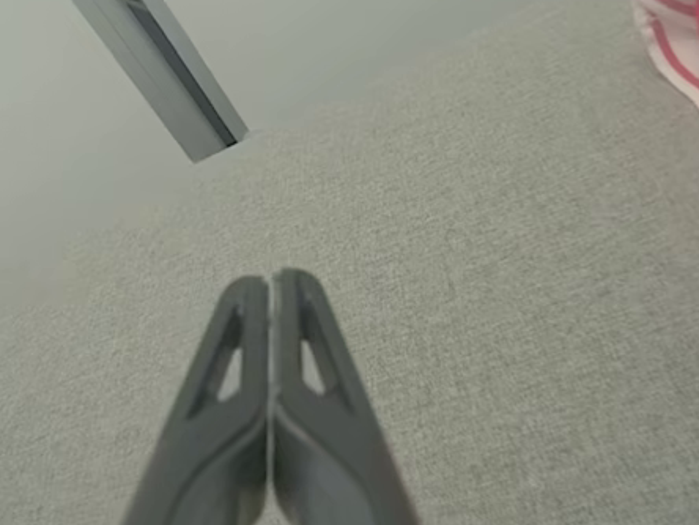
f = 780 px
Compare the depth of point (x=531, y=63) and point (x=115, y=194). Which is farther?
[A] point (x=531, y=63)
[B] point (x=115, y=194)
[B] point (x=115, y=194)

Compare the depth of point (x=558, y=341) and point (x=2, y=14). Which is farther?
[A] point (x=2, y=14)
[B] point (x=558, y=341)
[A] point (x=2, y=14)

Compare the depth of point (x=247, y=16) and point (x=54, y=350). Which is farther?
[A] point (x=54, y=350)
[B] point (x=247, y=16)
[B] point (x=247, y=16)

